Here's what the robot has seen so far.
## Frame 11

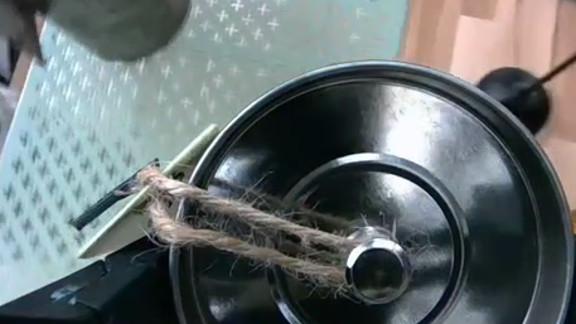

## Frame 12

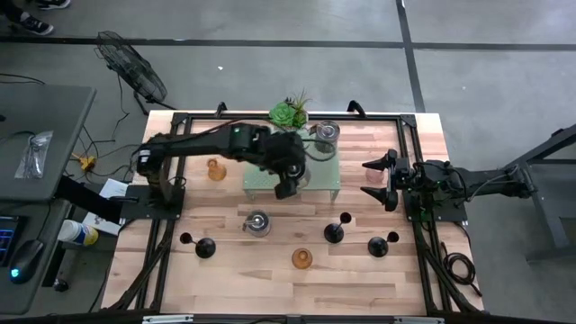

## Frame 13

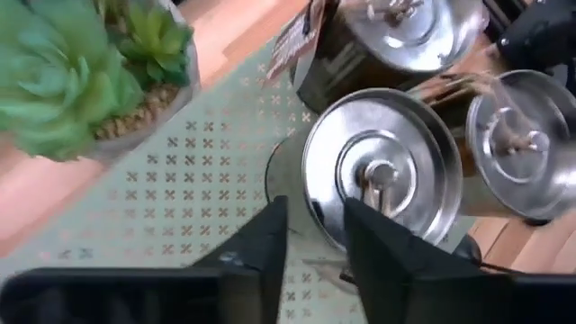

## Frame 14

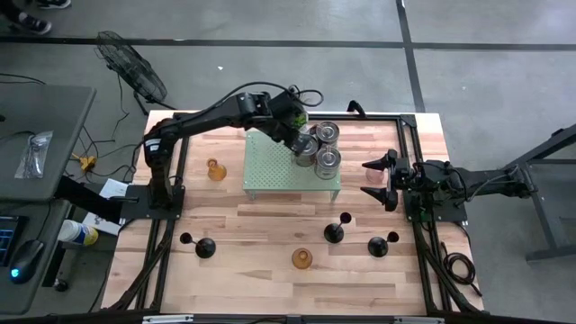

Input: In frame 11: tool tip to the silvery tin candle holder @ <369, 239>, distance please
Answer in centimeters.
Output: ~2.6 centimetres
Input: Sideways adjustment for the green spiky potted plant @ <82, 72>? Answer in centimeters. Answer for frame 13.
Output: left: 12.6 centimetres
